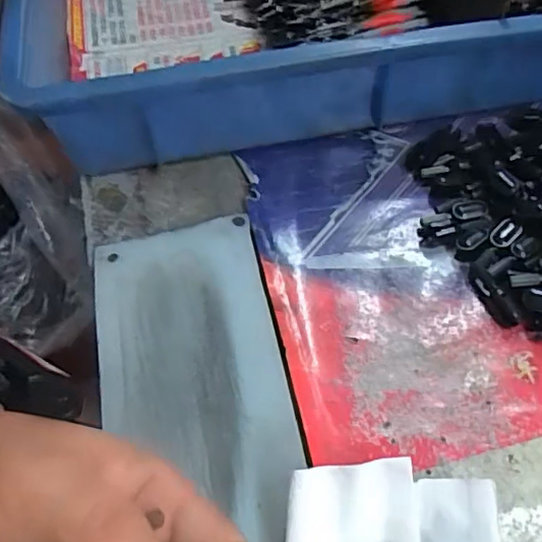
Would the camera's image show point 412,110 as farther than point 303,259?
Yes

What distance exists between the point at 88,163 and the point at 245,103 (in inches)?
4.28

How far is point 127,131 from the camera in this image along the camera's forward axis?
360 millimetres

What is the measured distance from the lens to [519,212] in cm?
34.4

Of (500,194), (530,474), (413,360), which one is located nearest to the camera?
(530,474)

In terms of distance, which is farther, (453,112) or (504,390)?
(453,112)

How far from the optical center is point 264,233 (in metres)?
0.36

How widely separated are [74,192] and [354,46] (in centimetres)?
32.4

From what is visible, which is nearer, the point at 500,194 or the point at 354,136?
the point at 500,194

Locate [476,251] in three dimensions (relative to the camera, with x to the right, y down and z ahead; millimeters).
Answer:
(125, -12, 342)

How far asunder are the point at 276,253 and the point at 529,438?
175mm

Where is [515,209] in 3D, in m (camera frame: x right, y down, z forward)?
(0.151, -0.038, 0.345)

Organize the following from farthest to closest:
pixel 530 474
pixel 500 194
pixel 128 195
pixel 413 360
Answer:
pixel 128 195 → pixel 500 194 → pixel 413 360 → pixel 530 474

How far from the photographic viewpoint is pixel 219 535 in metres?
0.19

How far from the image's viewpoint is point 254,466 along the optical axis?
280mm

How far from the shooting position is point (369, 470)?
255 millimetres

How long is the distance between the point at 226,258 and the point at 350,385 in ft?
0.34

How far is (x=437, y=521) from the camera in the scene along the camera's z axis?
25.0 cm

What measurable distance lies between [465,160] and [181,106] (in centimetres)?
18.4

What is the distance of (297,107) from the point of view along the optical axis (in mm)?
381

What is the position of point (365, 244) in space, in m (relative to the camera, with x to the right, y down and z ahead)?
(0.060, -0.016, 0.359)

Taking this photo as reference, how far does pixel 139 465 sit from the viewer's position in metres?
0.20
